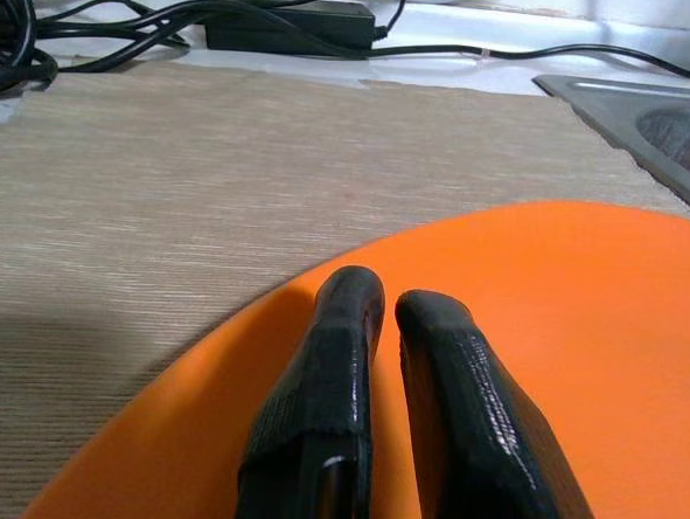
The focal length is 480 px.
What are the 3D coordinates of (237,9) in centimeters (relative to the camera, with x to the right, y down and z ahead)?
(-7.6, -17.5, 33.5)

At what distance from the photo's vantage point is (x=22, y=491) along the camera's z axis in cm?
9.3

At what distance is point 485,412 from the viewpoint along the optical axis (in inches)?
2.44

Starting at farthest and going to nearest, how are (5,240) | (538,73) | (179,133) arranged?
(538,73), (179,133), (5,240)

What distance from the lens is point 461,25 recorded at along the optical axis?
41.3 cm

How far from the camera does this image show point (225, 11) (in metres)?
0.335

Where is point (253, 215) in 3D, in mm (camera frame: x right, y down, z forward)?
(-35, -16, 181)

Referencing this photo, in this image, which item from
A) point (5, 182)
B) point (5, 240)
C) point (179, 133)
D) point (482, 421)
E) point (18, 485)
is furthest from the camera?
point (179, 133)

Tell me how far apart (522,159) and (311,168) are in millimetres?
116

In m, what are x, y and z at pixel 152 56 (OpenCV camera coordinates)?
(-0.125, -0.131, 0.308)

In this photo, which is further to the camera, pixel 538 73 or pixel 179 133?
pixel 538 73

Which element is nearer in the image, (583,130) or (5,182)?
(5,182)

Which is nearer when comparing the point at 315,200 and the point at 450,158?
the point at 315,200

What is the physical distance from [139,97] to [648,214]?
256 millimetres

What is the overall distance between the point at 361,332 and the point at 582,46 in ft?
1.495

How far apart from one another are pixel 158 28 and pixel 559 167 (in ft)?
0.849

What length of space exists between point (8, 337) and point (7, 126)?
0.143m

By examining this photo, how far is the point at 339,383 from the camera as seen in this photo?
0.065 m

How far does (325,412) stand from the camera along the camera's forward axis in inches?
2.41

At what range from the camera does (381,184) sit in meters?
0.213

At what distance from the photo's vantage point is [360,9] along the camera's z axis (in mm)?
386

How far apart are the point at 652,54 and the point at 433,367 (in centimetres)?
50.5

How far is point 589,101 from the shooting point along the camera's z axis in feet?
1.109
